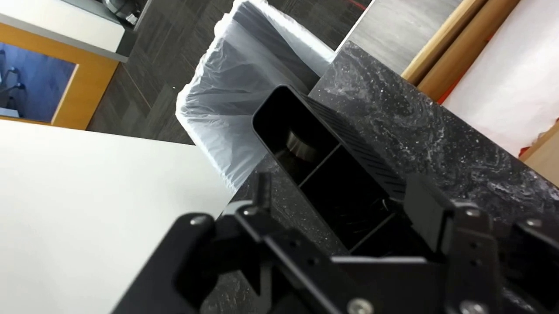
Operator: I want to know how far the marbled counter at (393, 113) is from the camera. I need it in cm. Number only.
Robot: 36
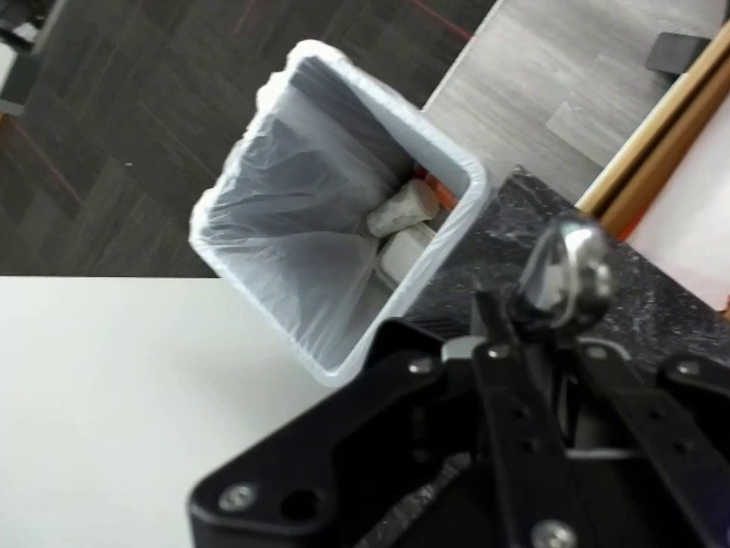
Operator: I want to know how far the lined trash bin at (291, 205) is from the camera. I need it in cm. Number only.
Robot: 98
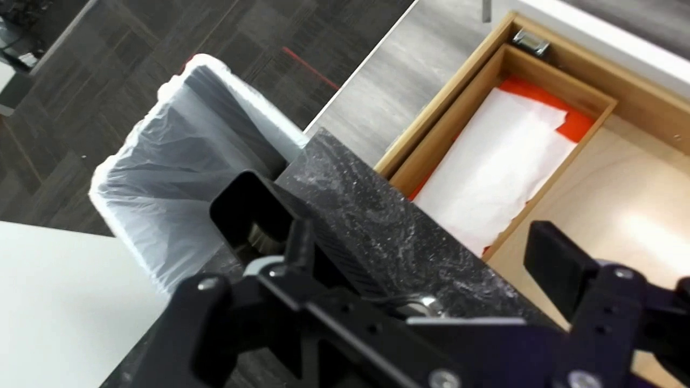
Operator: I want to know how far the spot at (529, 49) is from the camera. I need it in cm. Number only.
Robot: 50
